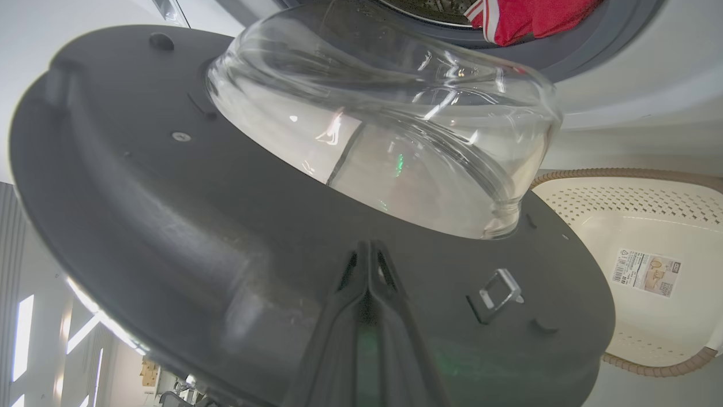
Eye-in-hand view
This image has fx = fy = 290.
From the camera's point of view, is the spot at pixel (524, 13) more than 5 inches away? Yes.
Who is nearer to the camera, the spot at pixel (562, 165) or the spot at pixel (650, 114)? The spot at pixel (650, 114).
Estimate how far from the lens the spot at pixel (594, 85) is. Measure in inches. 11 inches.
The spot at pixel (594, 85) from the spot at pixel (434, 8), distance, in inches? 9 inches.
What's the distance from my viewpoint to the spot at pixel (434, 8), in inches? 15 inches.
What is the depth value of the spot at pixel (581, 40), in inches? 9 inches.
